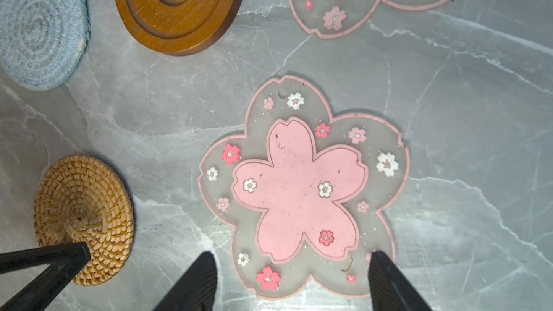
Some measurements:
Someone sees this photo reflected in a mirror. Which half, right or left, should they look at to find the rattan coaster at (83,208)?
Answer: Right.
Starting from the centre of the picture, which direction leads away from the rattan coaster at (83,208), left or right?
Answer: Right.
